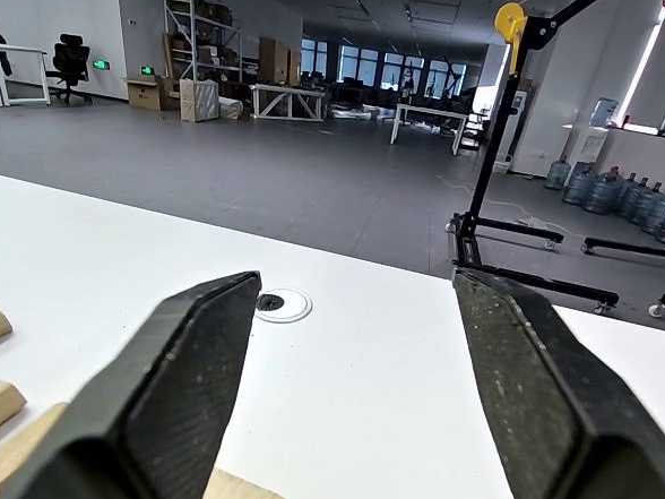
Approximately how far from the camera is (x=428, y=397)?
25.6 centimetres

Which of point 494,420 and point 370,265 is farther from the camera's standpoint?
point 370,265

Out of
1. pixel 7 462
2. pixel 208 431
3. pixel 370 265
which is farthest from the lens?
pixel 370 265

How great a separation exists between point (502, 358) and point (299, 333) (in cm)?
25.3

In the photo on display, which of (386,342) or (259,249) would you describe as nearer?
(386,342)

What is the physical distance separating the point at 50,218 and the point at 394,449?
1.622 feet

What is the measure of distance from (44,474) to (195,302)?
0.110ft

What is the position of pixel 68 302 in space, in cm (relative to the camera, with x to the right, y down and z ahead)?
(-23.3, 4.7, 31.3)

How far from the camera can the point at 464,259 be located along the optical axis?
2029 mm

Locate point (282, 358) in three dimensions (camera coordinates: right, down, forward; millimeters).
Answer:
(-41, 88, 278)

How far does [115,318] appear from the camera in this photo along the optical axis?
0.987 ft

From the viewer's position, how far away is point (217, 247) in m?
0.441

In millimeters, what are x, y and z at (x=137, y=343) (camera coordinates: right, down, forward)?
(-34, 17, 62)

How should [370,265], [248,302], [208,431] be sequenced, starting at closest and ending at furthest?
[208,431] → [248,302] → [370,265]

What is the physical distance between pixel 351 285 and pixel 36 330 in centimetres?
27.8

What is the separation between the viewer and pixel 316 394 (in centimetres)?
25.0

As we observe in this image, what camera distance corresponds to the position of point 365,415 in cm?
23.6

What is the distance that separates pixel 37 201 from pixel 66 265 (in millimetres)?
206

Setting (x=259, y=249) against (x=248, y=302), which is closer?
(x=248, y=302)

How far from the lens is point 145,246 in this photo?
419 mm

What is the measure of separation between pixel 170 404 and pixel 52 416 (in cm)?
18.5

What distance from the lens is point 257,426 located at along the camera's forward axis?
0.222 metres

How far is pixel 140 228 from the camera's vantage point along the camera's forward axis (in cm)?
46.2
